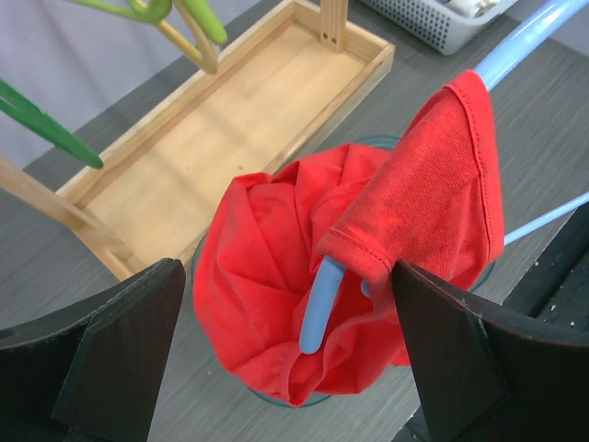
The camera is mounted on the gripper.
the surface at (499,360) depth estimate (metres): 0.074
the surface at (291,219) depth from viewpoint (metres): 0.354
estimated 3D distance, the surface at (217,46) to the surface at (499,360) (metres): 0.201
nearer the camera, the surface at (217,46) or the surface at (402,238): surface at (402,238)
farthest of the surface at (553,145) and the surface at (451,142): surface at (553,145)
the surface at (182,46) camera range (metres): 0.226
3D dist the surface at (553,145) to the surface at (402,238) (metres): 0.599
